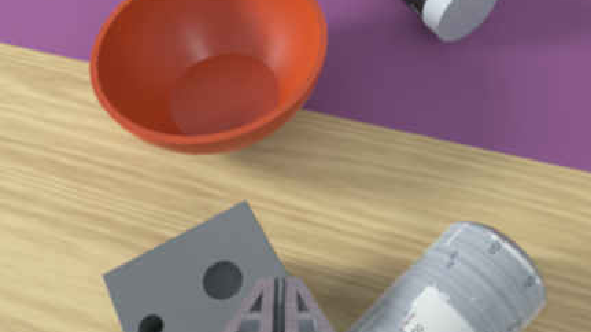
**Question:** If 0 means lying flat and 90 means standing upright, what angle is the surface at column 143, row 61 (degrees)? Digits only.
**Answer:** 56

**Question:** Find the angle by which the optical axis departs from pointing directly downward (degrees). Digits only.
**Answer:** 31

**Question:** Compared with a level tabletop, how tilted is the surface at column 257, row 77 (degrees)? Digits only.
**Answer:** 0

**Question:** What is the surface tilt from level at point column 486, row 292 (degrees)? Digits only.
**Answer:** 17

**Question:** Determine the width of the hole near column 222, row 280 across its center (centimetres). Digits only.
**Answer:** 1.7

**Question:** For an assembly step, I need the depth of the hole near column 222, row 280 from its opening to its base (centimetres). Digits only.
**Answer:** 0.7

